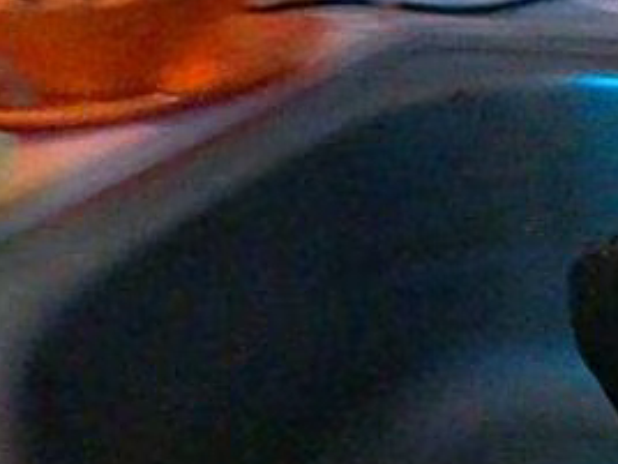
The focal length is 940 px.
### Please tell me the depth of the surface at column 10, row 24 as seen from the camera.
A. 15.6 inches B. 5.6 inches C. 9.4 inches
A

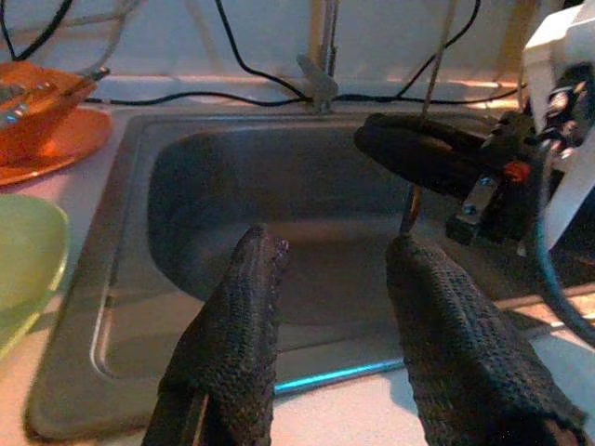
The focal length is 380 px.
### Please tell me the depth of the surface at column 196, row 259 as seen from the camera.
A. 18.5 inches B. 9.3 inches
A

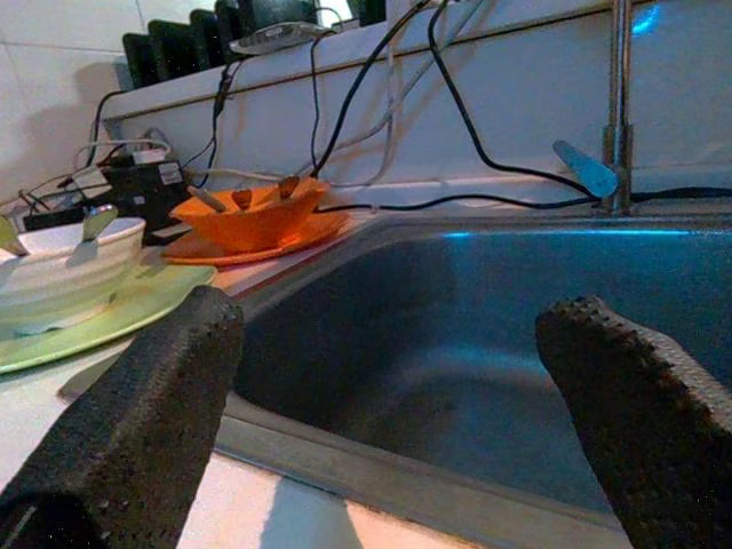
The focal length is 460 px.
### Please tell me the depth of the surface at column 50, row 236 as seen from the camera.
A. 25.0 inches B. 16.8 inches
B

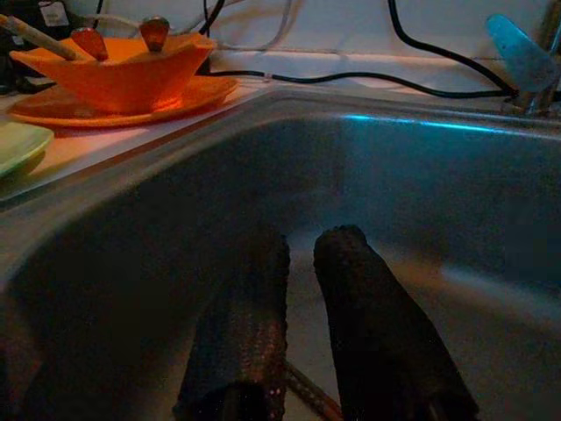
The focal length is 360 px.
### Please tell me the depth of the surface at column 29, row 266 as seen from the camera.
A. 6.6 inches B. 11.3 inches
A

